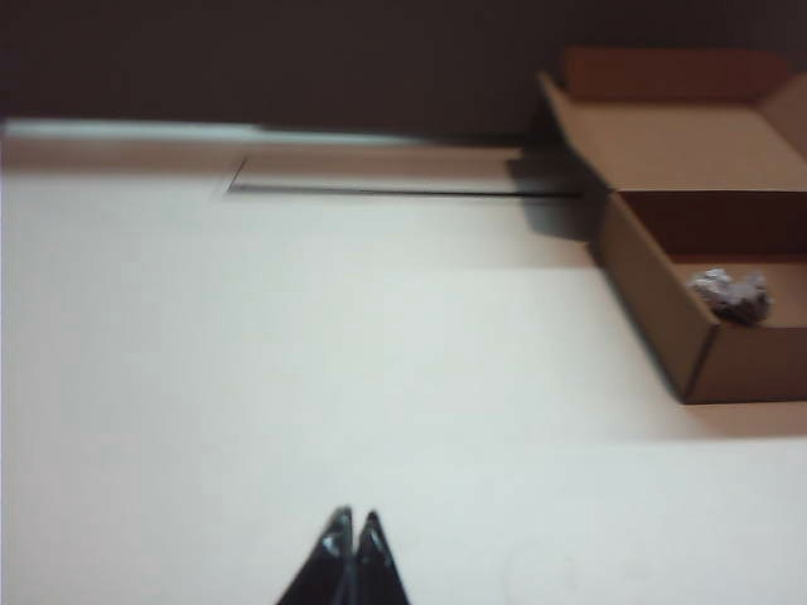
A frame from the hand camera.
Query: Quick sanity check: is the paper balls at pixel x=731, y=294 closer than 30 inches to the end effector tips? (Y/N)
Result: Y.
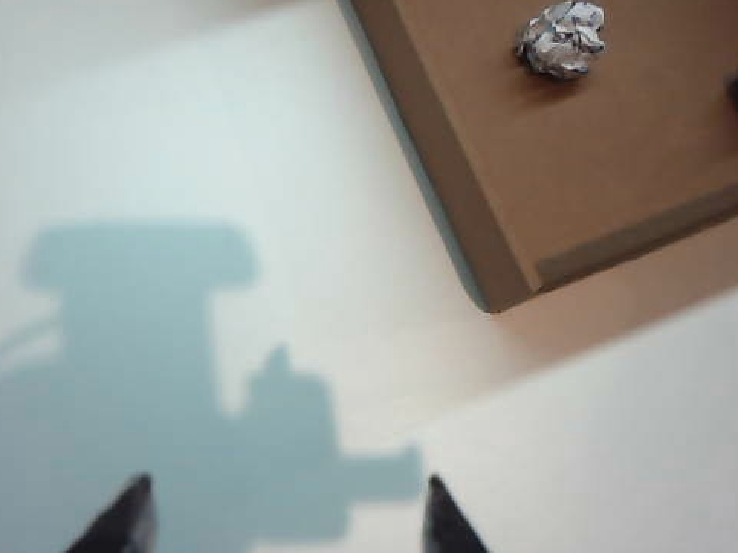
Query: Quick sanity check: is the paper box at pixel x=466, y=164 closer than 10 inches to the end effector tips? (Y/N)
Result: Y.
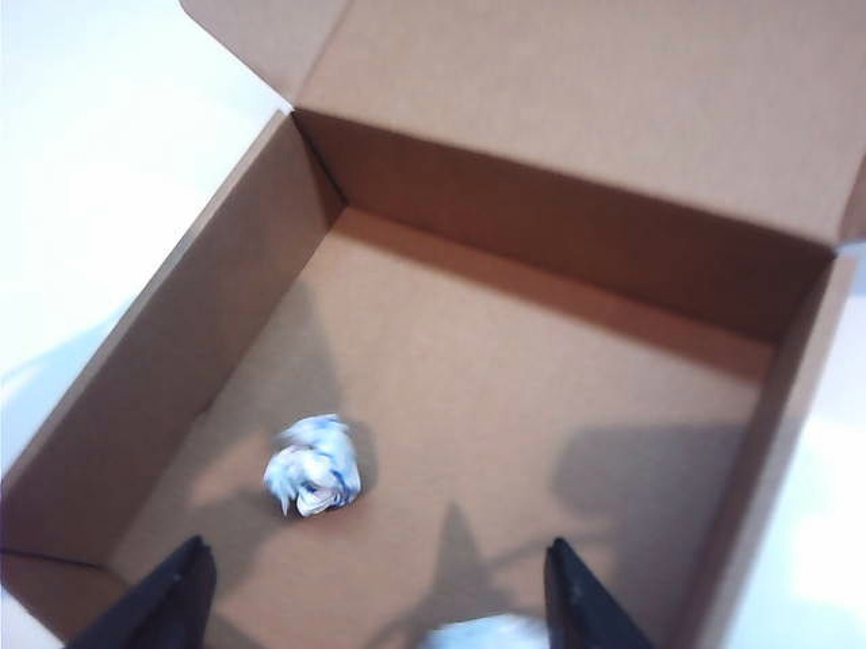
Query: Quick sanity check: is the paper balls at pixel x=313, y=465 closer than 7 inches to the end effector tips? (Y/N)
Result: Y.
